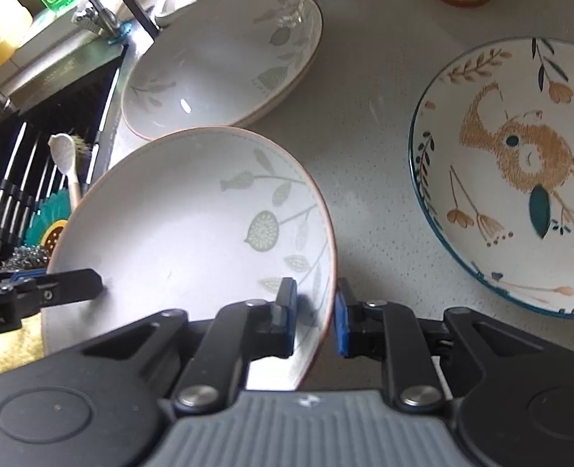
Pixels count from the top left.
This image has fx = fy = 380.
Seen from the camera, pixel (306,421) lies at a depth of 0.05 metres.
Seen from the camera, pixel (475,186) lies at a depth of 0.18 metres.
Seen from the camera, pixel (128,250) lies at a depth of 0.20 metres.
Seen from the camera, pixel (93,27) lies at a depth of 0.41 metres.
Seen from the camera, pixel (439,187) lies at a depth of 0.18 metres.
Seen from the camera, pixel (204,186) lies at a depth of 0.19 metres.
